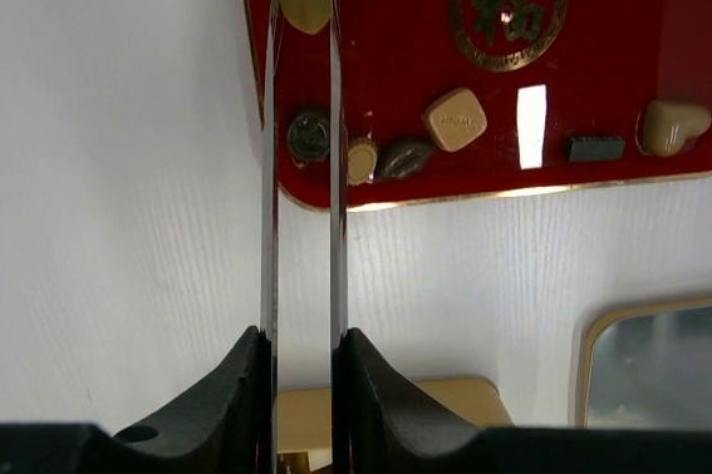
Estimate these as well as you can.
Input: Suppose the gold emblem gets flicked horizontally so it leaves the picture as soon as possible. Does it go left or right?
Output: right
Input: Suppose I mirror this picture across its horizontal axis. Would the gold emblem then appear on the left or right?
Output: right
